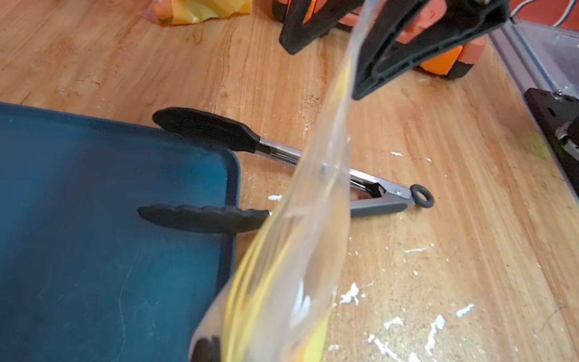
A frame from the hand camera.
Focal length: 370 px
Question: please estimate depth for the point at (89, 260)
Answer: ~24.6 cm

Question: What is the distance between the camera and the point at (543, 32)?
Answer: ~66.4 cm

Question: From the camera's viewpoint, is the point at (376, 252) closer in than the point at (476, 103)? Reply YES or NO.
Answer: YES

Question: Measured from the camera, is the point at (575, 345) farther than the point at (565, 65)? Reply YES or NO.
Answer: NO

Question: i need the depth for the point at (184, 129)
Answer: ~31.1 cm

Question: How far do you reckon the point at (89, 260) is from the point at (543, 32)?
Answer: ~74.8 cm

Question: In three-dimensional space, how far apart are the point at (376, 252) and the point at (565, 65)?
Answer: ~49.4 cm

